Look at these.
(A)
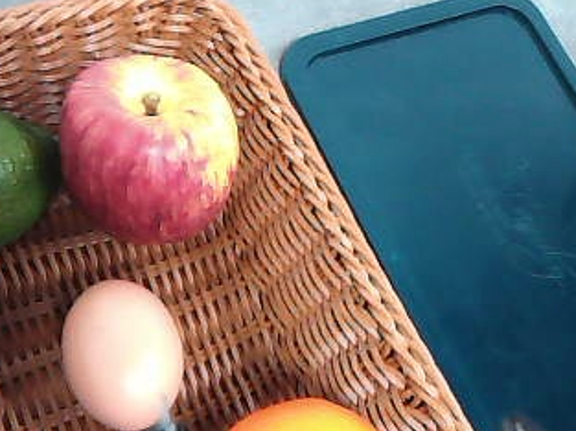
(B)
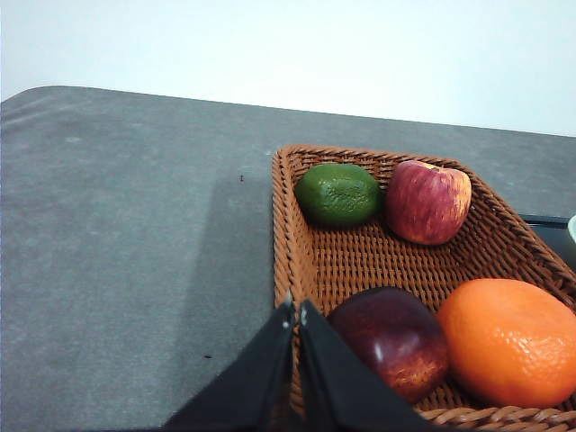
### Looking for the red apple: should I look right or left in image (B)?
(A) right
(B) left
(A)

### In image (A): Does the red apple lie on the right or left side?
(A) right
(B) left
(B)

